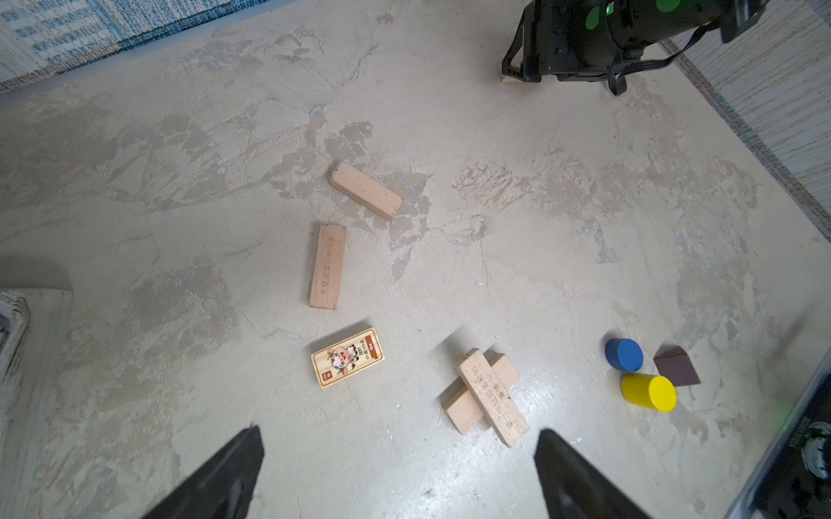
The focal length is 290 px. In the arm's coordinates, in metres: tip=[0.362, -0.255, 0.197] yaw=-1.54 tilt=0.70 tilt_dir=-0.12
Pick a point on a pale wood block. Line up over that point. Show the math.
Pale wood block: pixel (356, 184)
Going straight down, the gripper lands at: (371, 356)
Offset right in the image ≈ -0.017 m
Offset up in the image ≈ 0.156 m
Image right, in the arm's axes = (cos(yaw), sin(yaw)) = (cos(-1.54), sin(-1.54)) = (0.031, -1.000)
Image up, in the arm's axes = (-sin(yaw), cos(yaw)) = (1.000, 0.031)
Move = offset right · image right + offset up · image up = -0.017 · (0.031, -1.000) + 0.156 · (1.000, 0.031) = (0.155, 0.022) m
Goal = tip + move = (0.362, -0.255) + (0.155, 0.022) = (0.517, -0.233) m
Distance to move = √(0.155² + 0.022²) = 0.157 m
Lined up before the move (within 0.02 m)? 0.157 ≥ 0.02, so no
